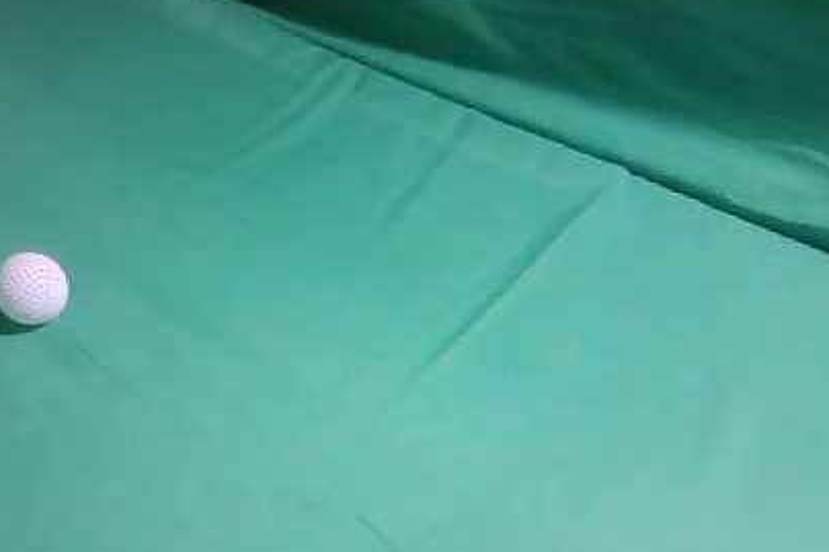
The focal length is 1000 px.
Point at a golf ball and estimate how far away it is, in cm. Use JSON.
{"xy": [31, 288], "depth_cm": 56.3}
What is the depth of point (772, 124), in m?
0.656
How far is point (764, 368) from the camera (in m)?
0.570
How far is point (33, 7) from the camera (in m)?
0.899
